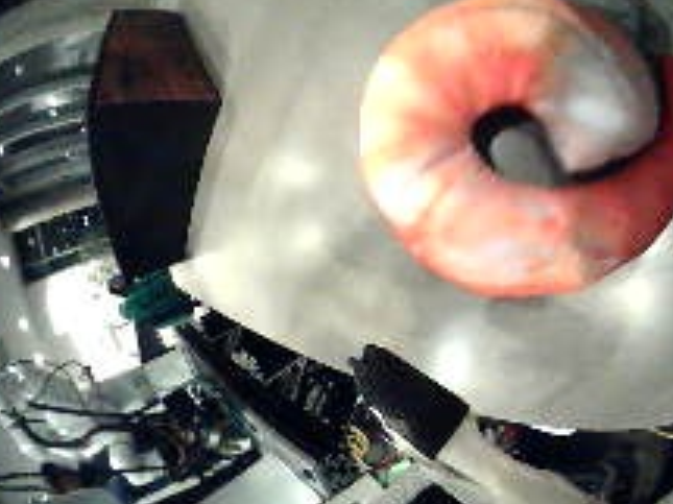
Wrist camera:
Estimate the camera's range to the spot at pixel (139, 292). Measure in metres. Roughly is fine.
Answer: That's 1.73 m.
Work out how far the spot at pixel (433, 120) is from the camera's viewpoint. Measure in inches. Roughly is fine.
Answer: It's about 3 in away.
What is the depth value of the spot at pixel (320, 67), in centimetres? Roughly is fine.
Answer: 13 cm, roughly.
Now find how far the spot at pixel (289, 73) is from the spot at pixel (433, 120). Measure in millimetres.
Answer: approx 135 mm
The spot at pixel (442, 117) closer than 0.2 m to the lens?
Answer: yes
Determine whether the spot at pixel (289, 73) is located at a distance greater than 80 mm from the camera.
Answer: yes
